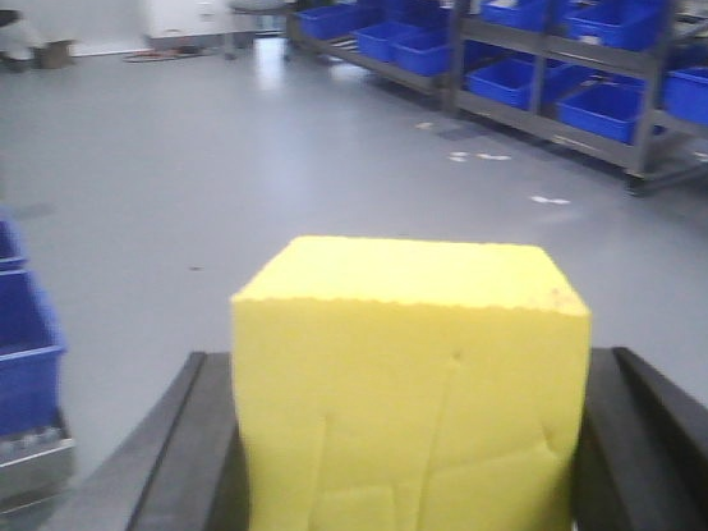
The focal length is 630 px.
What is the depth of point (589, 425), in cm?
9.3
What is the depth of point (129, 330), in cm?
185.3
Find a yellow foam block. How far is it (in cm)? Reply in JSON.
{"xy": [410, 372], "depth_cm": 8.9}
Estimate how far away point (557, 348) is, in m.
0.090
